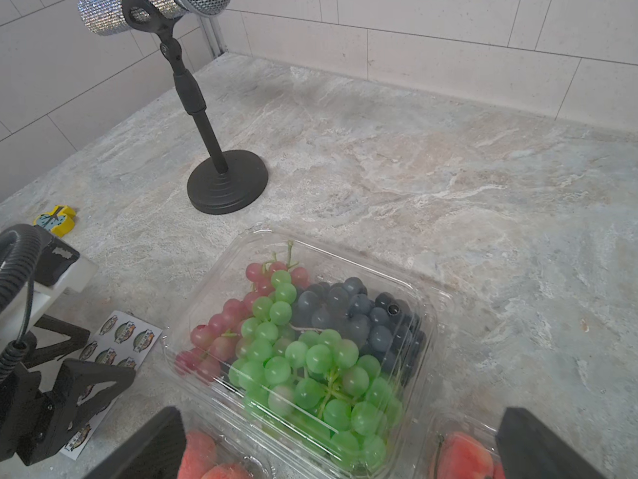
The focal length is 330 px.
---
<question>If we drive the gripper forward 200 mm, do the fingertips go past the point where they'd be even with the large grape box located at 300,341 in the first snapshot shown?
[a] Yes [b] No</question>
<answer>a</answer>
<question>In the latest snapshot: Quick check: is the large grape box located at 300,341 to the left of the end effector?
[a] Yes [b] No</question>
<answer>a</answer>
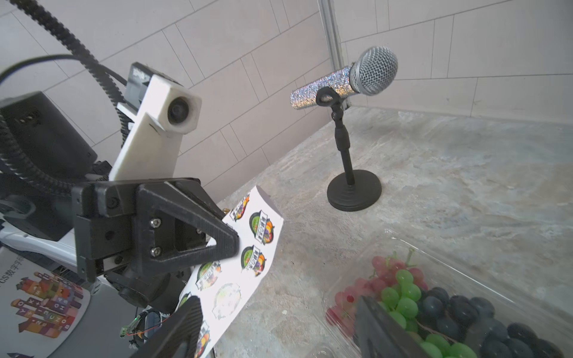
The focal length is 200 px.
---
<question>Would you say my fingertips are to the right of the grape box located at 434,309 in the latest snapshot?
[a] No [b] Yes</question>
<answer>a</answer>
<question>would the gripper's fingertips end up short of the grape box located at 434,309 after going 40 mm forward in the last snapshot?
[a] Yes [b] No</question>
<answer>a</answer>
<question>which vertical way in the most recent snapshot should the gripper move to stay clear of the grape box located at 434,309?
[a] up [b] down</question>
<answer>a</answer>
